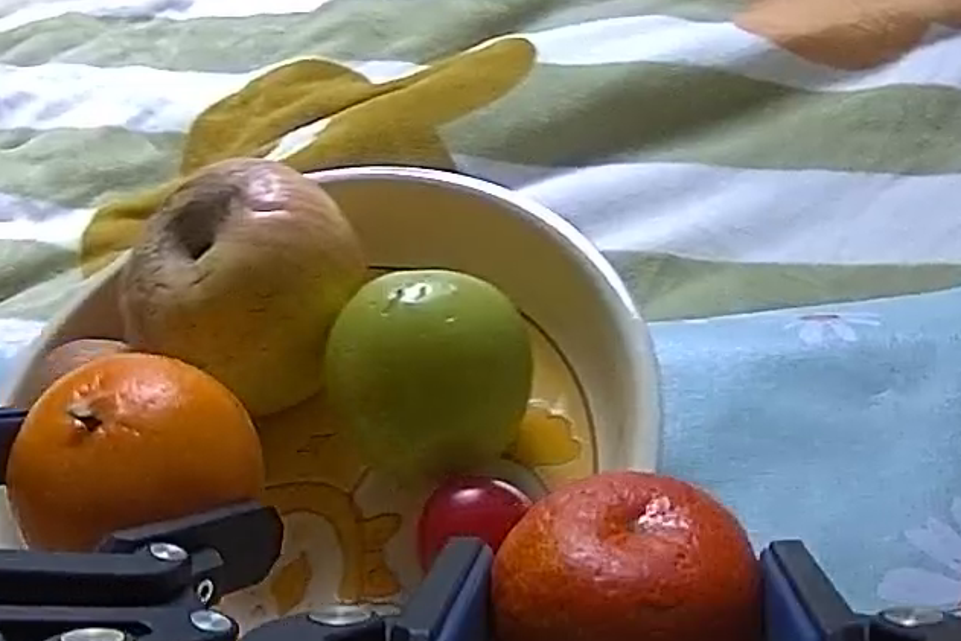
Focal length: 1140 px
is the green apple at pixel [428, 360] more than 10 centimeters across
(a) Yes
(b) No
b
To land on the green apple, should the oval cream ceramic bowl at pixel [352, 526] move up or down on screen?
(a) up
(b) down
a
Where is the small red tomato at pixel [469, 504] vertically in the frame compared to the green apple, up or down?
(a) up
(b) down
b
